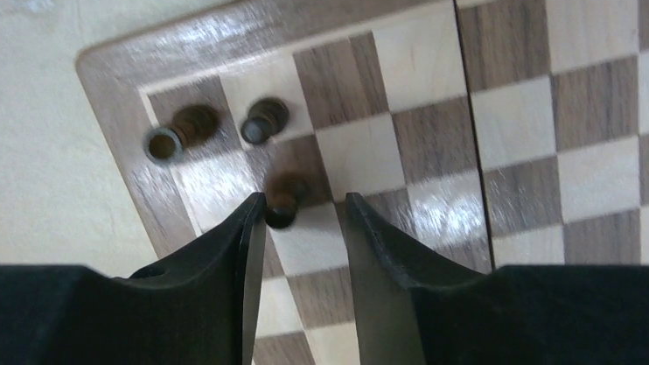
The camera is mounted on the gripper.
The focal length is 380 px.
Q: Can I get the width of the dark brown pawn at pixel (190, 129)? Use a full sentence.
A: From the image, the width of the dark brown pawn at pixel (190, 129) is estimated at 0.010m.
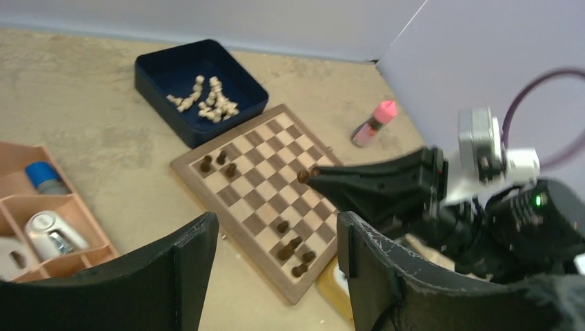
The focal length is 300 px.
Q: Can I get the width of the dark blue box? Use a full sentence.
A: From the image, the width of the dark blue box is estimated at 0.195m.
